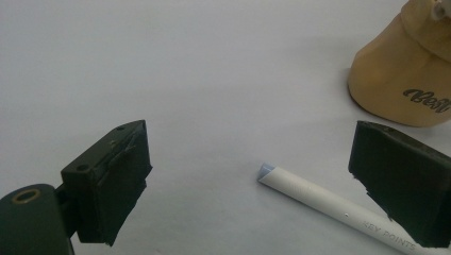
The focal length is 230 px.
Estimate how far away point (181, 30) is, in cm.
21.1
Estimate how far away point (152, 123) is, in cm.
15.3
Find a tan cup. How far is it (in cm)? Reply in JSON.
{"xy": [400, 74], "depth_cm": 15.4}
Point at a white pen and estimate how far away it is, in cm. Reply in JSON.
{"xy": [337, 207], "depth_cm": 13.0}
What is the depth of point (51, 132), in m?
0.140
